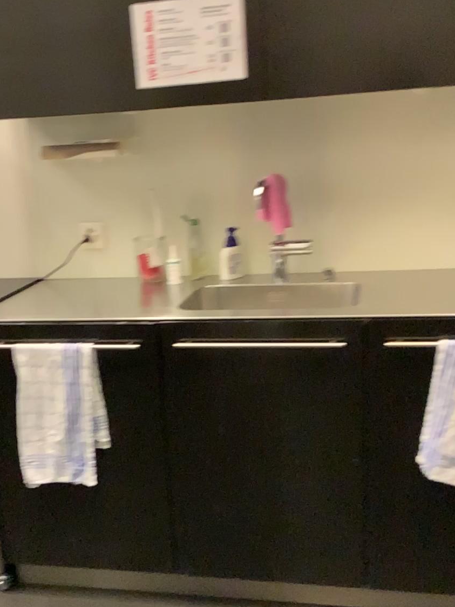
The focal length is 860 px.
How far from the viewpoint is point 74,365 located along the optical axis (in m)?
2.35

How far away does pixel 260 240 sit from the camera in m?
2.84

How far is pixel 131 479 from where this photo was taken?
245 centimetres

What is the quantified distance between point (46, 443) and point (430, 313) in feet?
4.08

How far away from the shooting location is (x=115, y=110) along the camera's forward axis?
2597 mm

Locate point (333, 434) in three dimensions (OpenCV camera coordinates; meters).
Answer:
(0.29, 0.35, 2.31)

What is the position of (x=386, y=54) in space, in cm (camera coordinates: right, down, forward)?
(41, -64, 233)

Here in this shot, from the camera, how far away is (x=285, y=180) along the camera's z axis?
2799mm

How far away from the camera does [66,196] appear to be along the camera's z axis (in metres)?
2.92

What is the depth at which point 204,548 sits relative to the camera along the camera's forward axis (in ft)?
8.08

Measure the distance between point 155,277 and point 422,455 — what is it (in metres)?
1.09

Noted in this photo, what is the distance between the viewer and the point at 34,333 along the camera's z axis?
2.36 meters

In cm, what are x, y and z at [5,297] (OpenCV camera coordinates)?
(-79, -2, 303)

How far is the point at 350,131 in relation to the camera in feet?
8.96

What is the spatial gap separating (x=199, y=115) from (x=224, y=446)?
3.57 ft
